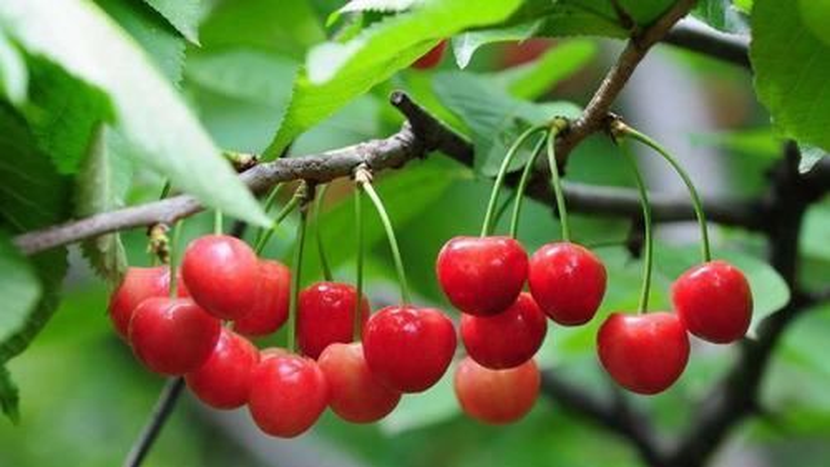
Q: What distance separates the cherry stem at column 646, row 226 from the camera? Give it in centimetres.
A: The cherry stem at column 646, row 226 lies at roughly 56.2 cm from the camera.
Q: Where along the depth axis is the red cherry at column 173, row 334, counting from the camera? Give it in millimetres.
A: The distance between the lens and the red cherry at column 173, row 334 is 519 mm.
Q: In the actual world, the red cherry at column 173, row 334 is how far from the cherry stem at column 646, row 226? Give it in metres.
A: Measured point to point, the red cherry at column 173, row 334 and the cherry stem at column 646, row 226 are 0.121 m apart.
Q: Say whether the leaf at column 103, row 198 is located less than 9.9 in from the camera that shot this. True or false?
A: false
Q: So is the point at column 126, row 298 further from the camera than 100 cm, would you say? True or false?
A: false
